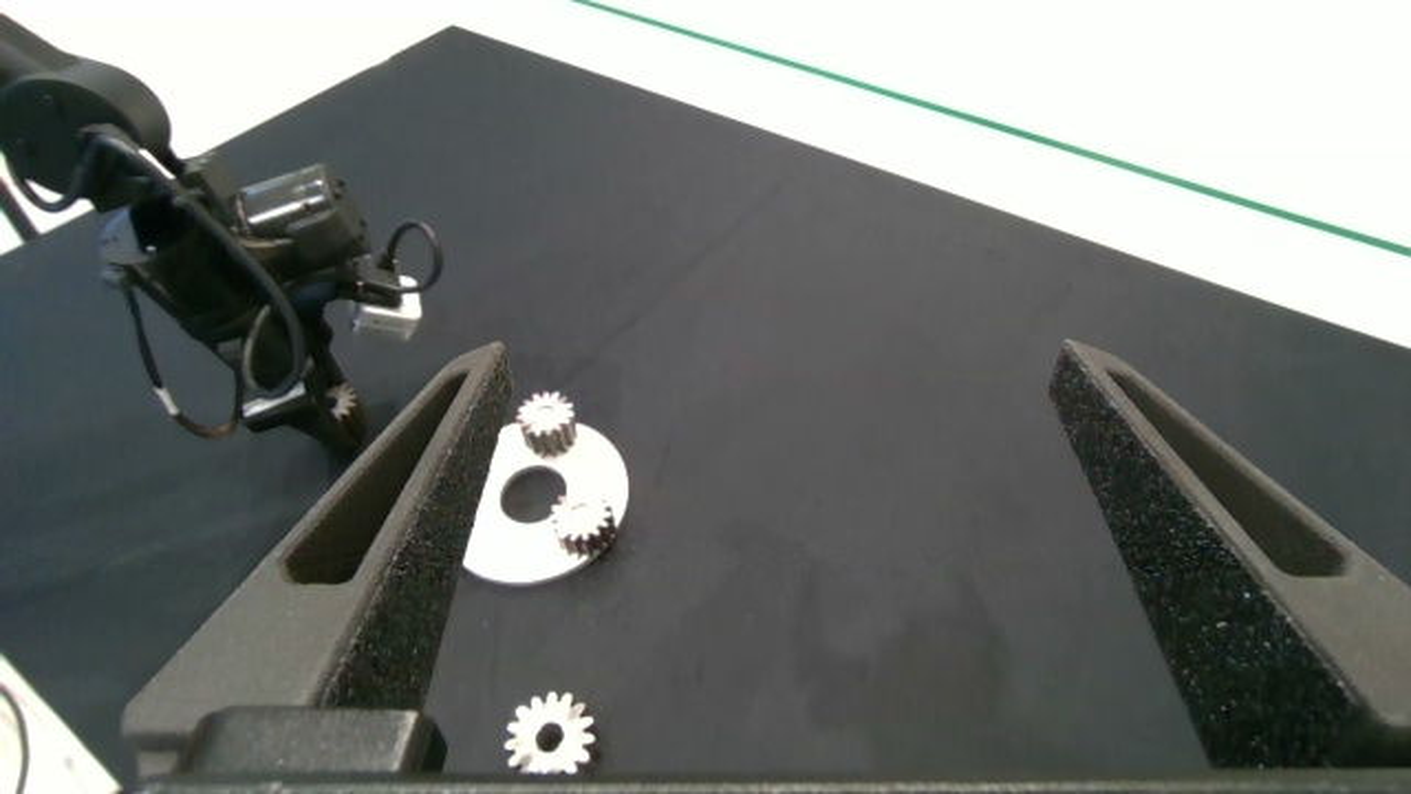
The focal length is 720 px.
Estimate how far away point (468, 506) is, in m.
0.10
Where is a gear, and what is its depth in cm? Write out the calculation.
Location: (552, 728)
Edges: (510, 733), (591, 733)
Apparent size = 591 - 510 = 81 px
Actual size ~ 4.8 cm
Distance = focal length * actual size / apparent size = 720 * 4.8 / 81 = 42.7 cm
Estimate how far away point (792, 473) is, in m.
0.54
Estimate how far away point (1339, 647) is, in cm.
6.9
